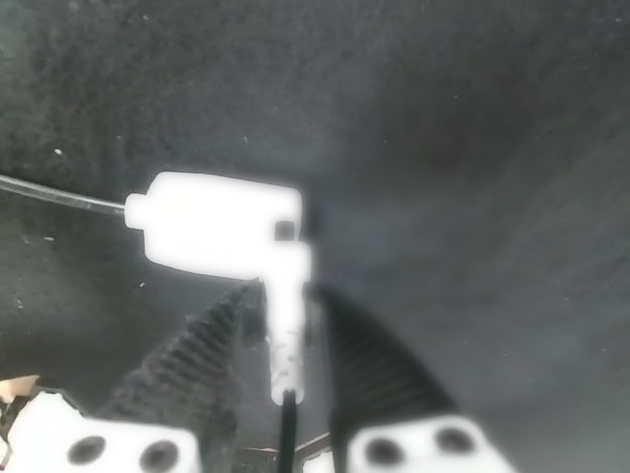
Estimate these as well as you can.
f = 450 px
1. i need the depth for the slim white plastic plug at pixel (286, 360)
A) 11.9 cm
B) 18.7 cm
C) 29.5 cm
A)
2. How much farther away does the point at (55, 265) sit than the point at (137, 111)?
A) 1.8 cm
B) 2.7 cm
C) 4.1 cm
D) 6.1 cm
C)
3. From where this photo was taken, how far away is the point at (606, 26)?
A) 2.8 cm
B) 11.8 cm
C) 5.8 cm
B)
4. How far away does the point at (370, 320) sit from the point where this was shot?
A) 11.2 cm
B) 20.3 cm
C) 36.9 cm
A)
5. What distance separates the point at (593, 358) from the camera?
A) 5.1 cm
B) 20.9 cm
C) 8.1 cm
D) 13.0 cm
B)
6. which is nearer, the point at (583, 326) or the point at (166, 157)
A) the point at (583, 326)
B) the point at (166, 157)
B)
